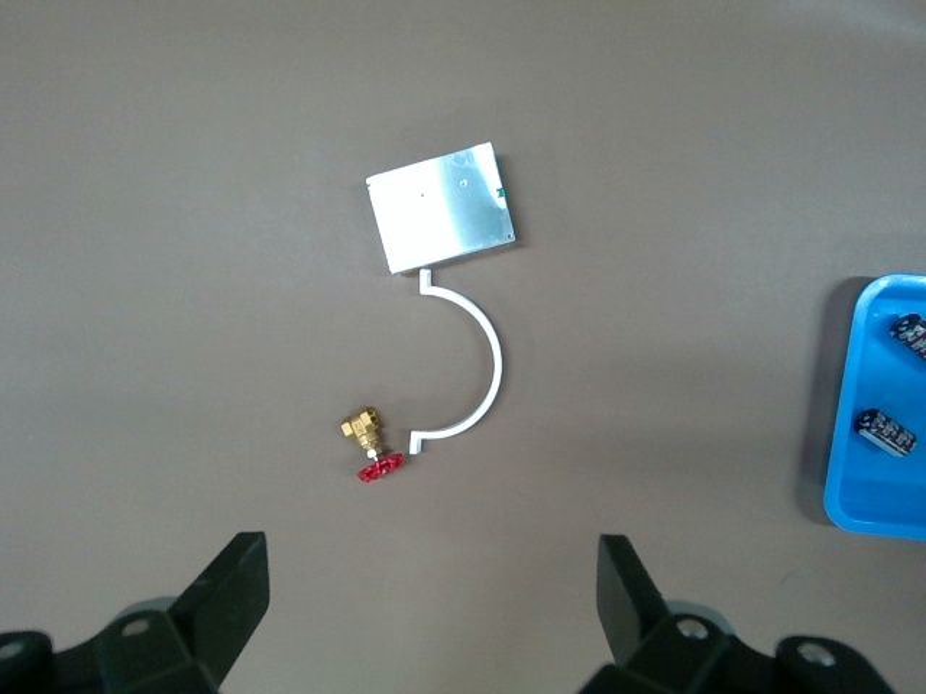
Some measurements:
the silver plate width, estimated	0.131 m.
